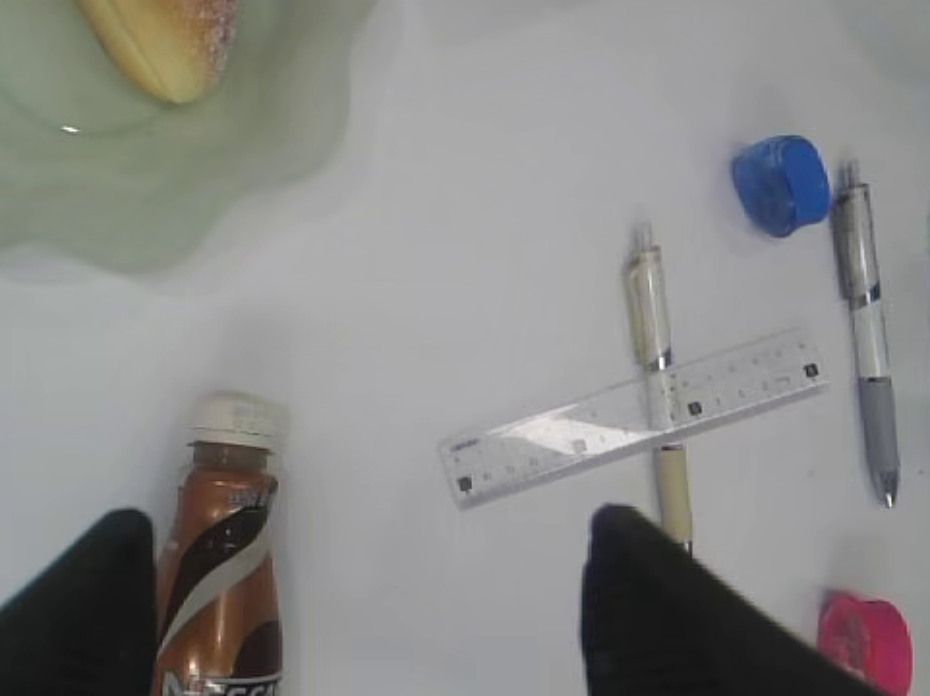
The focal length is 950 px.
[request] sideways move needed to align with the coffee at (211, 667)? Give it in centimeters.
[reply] left by 5.2 centimeters
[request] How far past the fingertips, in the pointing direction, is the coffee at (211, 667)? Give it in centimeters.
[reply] about 15.9 centimeters
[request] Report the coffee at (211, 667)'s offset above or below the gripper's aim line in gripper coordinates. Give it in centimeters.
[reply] down by 15.2 centimeters
